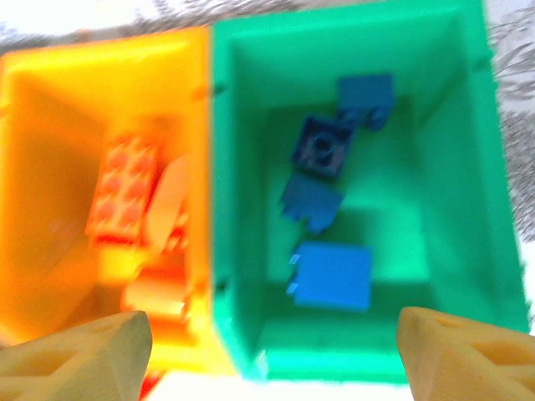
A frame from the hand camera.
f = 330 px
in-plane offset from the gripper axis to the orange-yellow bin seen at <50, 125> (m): 0.13 to the left, 0.03 up
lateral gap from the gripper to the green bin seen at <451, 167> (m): 0.09 to the right
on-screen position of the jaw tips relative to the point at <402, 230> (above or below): below
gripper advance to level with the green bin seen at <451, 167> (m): 0.08
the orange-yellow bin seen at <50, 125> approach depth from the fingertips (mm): 126
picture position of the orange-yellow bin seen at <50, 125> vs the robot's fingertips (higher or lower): higher
